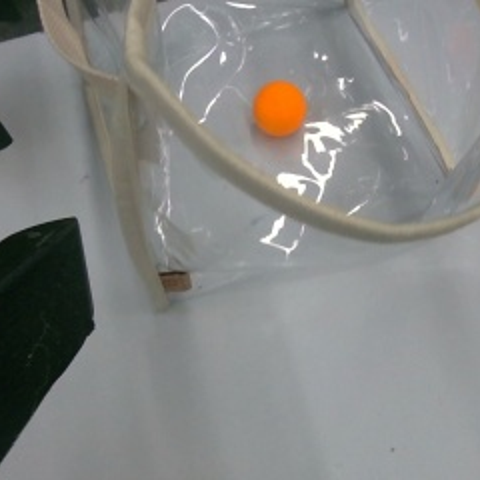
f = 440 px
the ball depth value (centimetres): 32.3
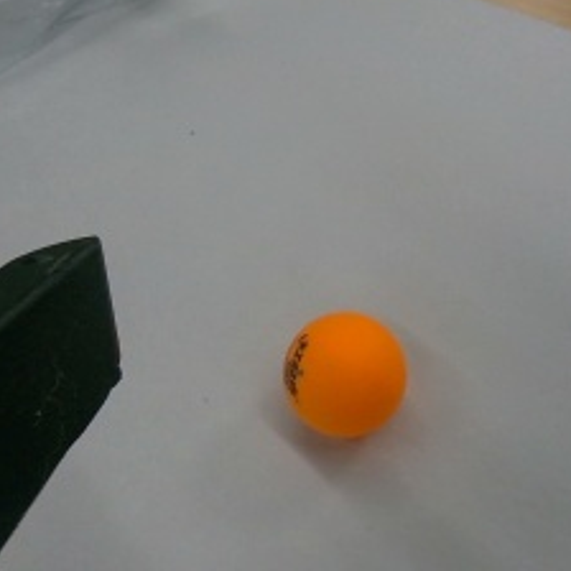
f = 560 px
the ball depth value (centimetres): 16.8
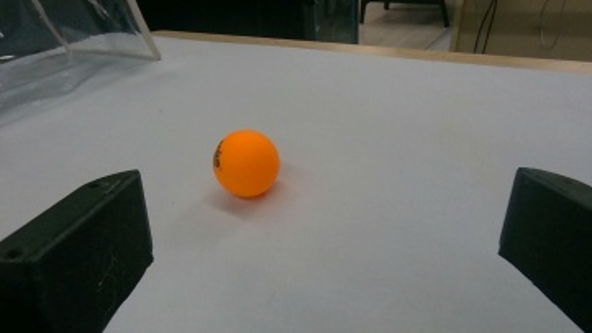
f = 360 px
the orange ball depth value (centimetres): 20.3
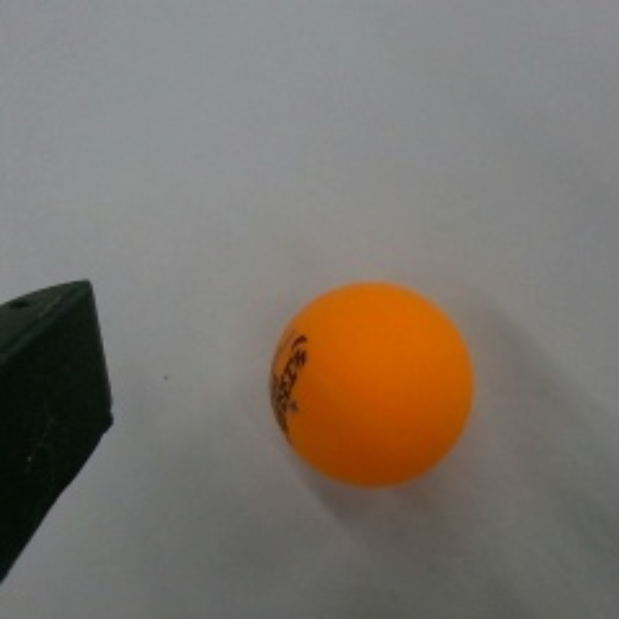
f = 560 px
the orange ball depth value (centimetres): 10.0
